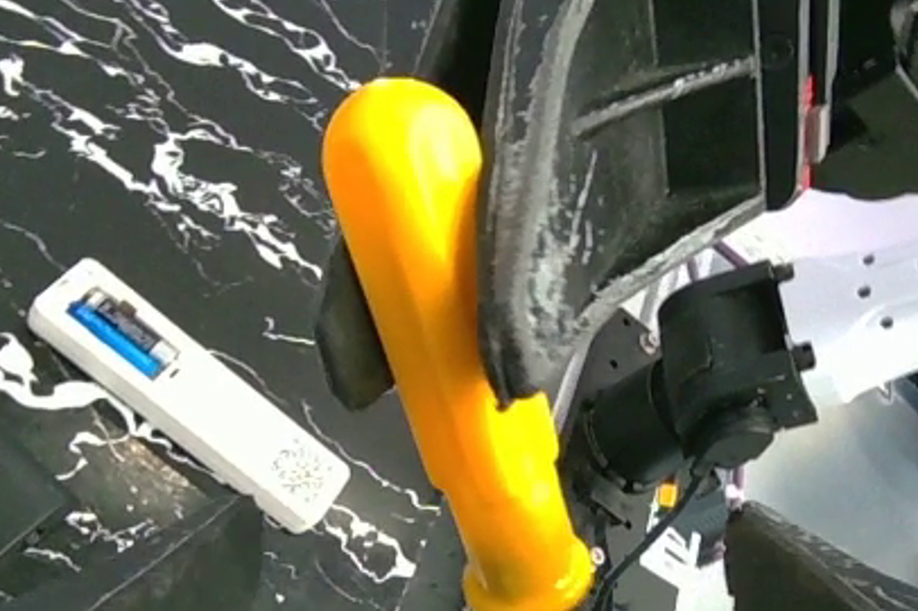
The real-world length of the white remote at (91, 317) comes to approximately 15.0 centimeters.
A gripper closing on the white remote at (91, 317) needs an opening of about 3.8 centimeters.
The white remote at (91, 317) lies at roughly 36.7 centimeters from the camera.
